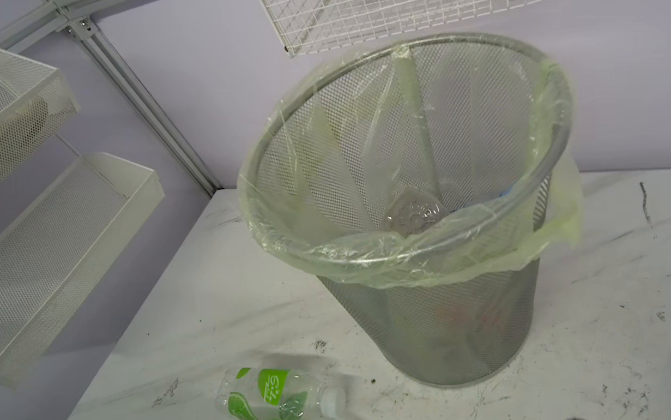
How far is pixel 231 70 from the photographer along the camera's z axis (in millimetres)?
671

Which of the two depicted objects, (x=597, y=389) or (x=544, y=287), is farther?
(x=544, y=287)

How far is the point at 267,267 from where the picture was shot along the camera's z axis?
0.67 m

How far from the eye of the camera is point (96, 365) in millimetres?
712

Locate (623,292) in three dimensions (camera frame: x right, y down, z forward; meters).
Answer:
(0.345, 0.092, 0.396)

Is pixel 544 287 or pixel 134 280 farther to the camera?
pixel 134 280

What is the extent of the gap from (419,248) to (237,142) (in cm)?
66.3

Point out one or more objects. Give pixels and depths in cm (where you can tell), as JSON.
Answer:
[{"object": "clear bottle", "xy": [413, 212]}, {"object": "bin", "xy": [459, 328], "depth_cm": 30.0}]

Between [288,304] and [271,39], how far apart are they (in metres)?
0.39

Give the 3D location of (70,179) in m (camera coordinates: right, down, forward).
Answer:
(-0.424, -0.044, 0.661)

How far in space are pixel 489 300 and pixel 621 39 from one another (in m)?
0.37

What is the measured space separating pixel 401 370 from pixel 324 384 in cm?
11.1

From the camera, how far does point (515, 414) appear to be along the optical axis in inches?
14.42

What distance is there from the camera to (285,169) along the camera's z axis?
36.7cm

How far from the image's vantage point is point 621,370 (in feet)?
1.14

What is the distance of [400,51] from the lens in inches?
15.02

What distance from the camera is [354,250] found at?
0.715 ft

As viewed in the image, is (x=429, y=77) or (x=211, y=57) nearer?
(x=429, y=77)
